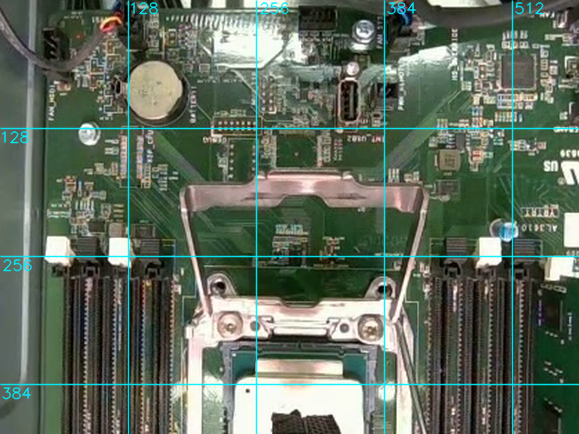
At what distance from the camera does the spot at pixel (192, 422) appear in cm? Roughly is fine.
18 centimeters.
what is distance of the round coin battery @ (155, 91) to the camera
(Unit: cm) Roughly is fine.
18 centimeters.
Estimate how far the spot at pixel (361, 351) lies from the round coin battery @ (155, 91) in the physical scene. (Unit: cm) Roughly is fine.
11 centimeters.
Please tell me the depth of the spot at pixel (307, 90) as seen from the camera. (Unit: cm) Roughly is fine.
19 centimeters.
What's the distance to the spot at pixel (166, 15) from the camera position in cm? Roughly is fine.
19 centimeters.
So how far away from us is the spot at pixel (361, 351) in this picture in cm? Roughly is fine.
18 centimeters.
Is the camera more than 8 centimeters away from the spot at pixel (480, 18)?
Yes.
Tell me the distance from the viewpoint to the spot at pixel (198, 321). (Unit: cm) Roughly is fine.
18 centimeters.
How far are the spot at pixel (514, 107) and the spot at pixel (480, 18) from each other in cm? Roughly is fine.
3 centimeters.
